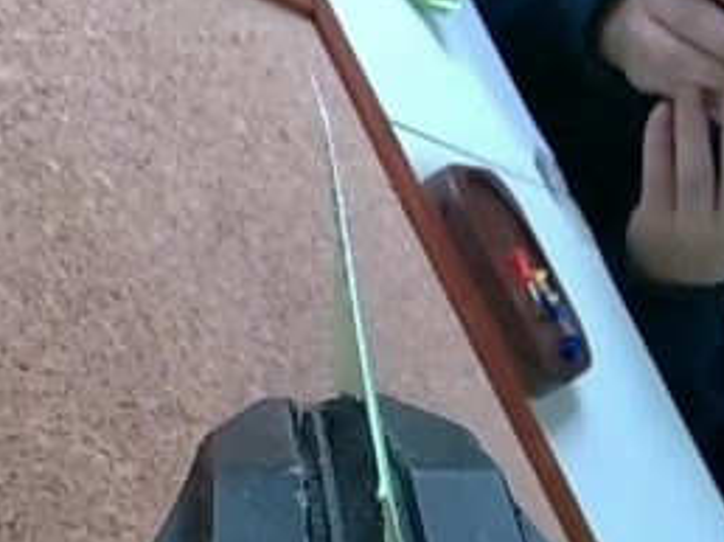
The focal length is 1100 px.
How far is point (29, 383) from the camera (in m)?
0.151
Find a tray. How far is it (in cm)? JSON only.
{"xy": [506, 279], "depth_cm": 37.7}
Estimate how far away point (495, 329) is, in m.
0.360
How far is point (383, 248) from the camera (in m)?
0.305
